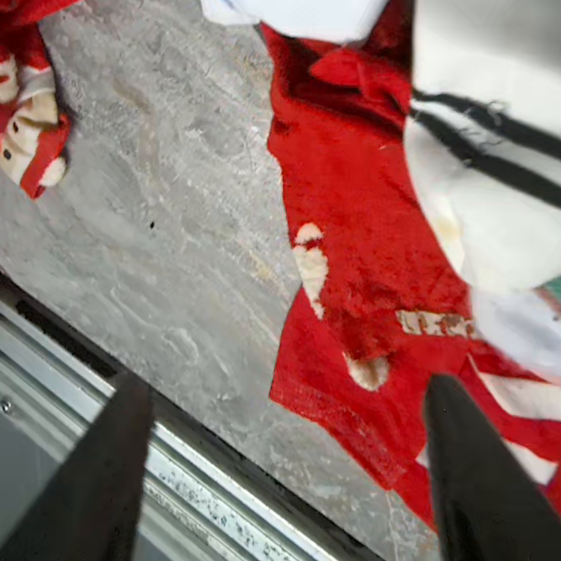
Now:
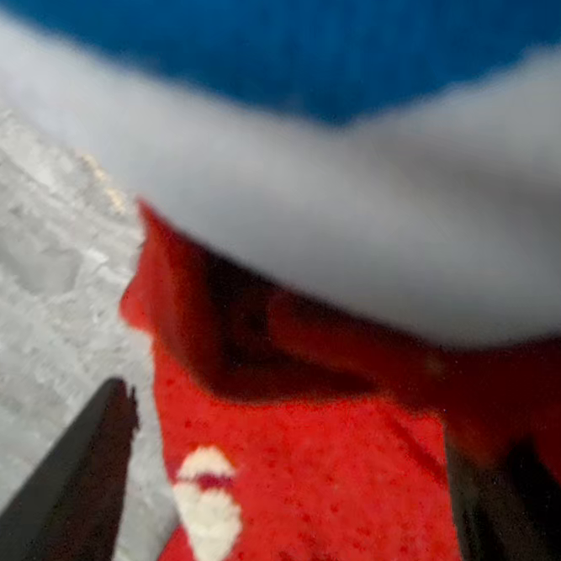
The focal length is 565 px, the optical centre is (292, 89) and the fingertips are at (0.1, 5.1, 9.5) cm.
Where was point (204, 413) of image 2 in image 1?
[305, 199]
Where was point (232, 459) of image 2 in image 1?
[321, 227]
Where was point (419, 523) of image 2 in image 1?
[412, 243]
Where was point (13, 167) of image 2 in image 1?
[216, 87]
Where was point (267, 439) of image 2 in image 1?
[336, 209]
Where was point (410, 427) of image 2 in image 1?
[399, 184]
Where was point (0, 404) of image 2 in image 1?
[204, 232]
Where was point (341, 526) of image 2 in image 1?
[378, 259]
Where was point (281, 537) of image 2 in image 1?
[348, 272]
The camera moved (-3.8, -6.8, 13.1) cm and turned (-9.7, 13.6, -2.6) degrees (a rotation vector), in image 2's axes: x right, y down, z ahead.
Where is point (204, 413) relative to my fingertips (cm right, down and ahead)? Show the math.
In image 1: (305, 199)
Lens distortion: small
Corrected for the turn = (305, 199) rotated by (9.7, -13.6, 2.6) degrees = (167, 100)
Shift in y = 100 - 413 = -313 px
Pixels from centre = 100 - 89 = 11 px
Depth = (focal length * move down - pixels from centre * move ahead) / shift = (565 * (-6.8) - 11 * 13.1) / (-313) = (-3842 - 144.1) / (-313) = -3986.1 / (-313) = 12.7 cm
Right of the camera ≈ -2.0 cm
Down from the camera ≈ 6.8 cm
From the fingertips = (right, down, depth) - fingertips = (-2.0, 6.8, 12.7) - (0.1, 5.1, 9.5) = (-2.1, 1.7, 3.2) cm
Between the fingers? no
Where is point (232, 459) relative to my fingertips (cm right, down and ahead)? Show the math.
In image 1: (321, 227)
Lens distortion: small
Corrected for the turn = (321, 227) rotated by (9.7, -13.6, 2.6) degrees = (182, 128)
Shift in y = 128 - 459 = -331 px
Pixels from centre = 128 - 89 = 39 px
Depth = (focal length * move down - pixels from centre * move ahead) / shift = (565 * (-6.8) - 39 * 13.1) / (-331) = (-3842 - 510.9) / (-331) = -4352.9 / (-331) = 13.2 cm
Right of the camera ≈ -1.4 cm
Down from the camera ≈ 8.1 cm
From the fingertips = (right, down, depth) - fingertips = (-1.4, 8.1, 13.2) - (0.1, 5.1, 9.5) = (-1.5, 3.0, 3.7) cm
Between the fingers? no
